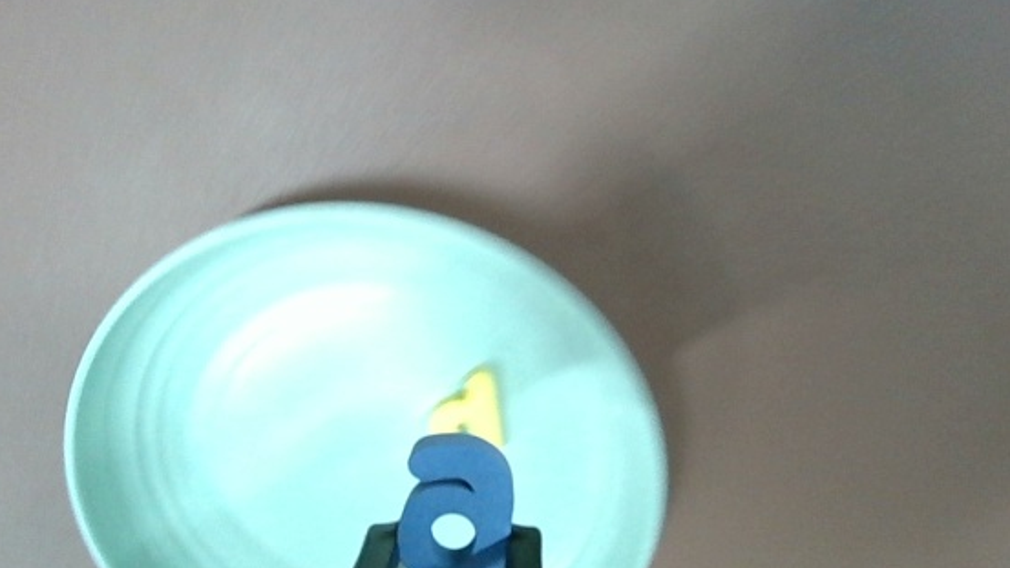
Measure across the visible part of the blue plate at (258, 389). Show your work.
True size: about 19.1 cm
Opposite edges: (66, 436), (649, 396)
Size in pixels = sqrt((649 - 66)^2 + (436 - 396)^2) = 584 px
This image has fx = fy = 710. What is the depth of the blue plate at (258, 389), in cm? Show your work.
Depth = focal length * true size / size in pixels = 710 * 19.1 / 584 = 23.2 cm
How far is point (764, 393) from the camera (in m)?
0.249
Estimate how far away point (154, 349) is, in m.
0.234
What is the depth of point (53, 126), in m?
0.223
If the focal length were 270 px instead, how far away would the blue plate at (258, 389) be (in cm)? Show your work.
Depth = focal length * true size / size in pixels = 270 * 19.1 / 584 = 8.8 cm
